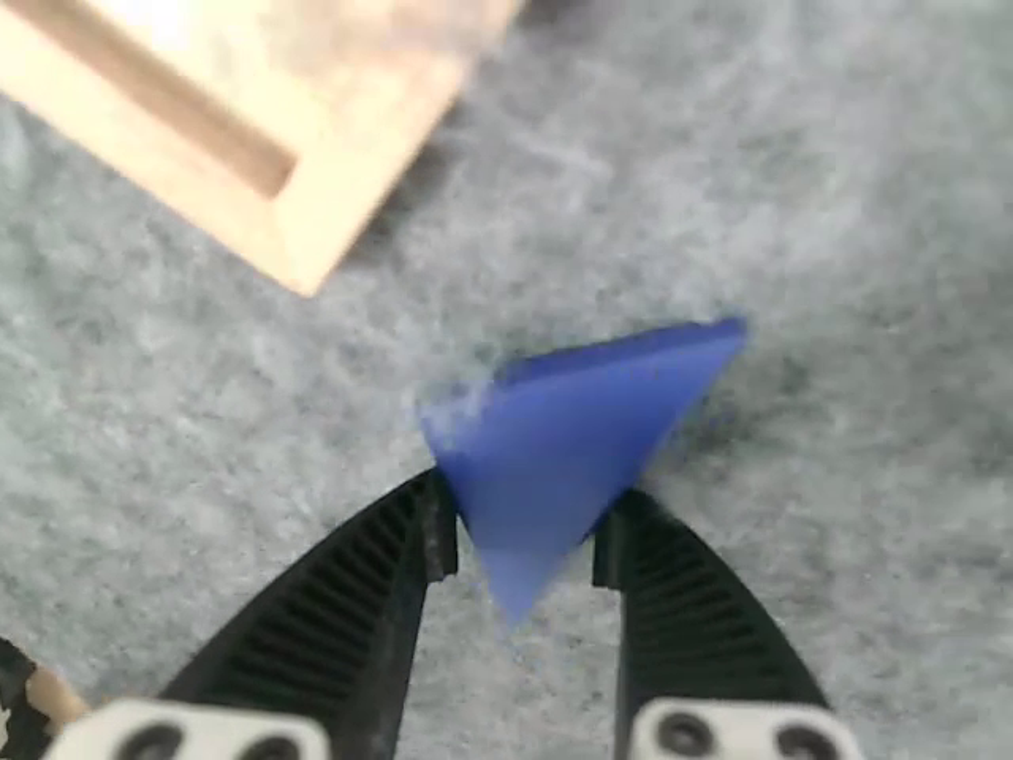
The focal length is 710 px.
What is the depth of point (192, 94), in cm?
8.8
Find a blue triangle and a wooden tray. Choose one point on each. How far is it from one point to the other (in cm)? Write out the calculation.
Blue triangle: at (570, 429), depth: about 11.0 cm
Wooden tray: at (325, 197), depth: about 8.8 cm
Gap in the image plane: about 4.4 cm
Depth gap = 11.0 - 8.8 = 2.2 cm
Total distance = sqrt(gap in the image plane^2 + depth gap^2) = sqrt(4.4^2 + 2.2^2) = 4.9 cm
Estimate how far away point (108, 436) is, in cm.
12.3
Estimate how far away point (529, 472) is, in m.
0.114
